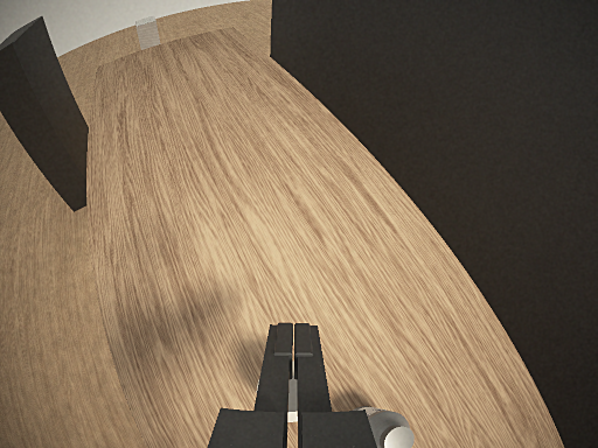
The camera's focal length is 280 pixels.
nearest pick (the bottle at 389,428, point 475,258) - the bottle at 389,428
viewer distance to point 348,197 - 46.6 centimeters
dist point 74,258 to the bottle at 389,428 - 143.1 centimeters
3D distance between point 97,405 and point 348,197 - 117.9 centimeters
